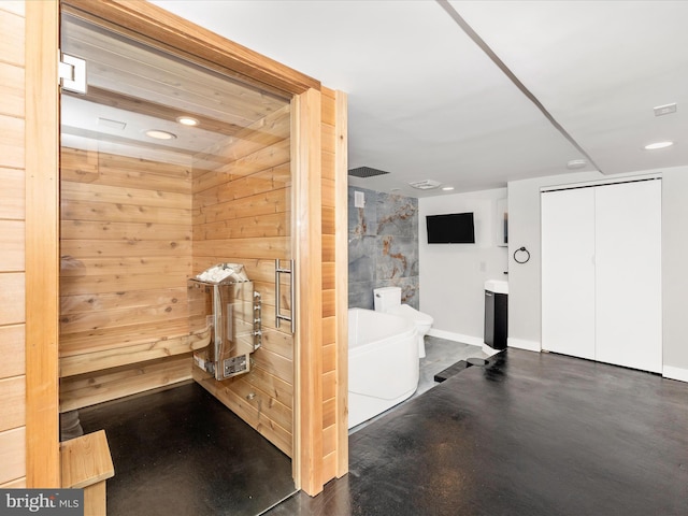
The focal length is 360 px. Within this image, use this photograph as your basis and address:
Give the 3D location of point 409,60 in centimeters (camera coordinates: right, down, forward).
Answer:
(30, -91, 166)

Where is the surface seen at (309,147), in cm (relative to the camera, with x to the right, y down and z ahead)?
(-18, -56, 181)

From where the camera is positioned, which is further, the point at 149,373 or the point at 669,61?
the point at 149,373

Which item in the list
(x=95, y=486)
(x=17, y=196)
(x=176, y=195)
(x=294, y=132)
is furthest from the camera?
(x=176, y=195)

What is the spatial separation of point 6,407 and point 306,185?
1.36 m

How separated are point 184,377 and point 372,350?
1.41 m

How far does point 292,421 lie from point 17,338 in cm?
131

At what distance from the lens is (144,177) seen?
2100 mm

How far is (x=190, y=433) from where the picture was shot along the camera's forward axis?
217cm

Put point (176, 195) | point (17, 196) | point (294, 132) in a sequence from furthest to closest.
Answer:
point (176, 195)
point (294, 132)
point (17, 196)

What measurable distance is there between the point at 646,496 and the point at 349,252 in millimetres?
3444

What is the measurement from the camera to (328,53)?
1.59 m

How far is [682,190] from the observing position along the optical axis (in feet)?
11.4

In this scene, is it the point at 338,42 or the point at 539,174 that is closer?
the point at 338,42

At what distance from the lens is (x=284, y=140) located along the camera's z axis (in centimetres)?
194

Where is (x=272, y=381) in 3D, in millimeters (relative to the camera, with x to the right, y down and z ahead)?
(-426, 734, 2135)

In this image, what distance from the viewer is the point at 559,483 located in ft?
6.34

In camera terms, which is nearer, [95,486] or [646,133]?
[95,486]

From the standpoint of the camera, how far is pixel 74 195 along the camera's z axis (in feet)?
4.62

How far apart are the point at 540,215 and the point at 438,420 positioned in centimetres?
292

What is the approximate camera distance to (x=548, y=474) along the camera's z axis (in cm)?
201

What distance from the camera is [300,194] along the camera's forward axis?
1.83 meters

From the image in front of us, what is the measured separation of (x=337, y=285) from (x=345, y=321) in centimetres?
22
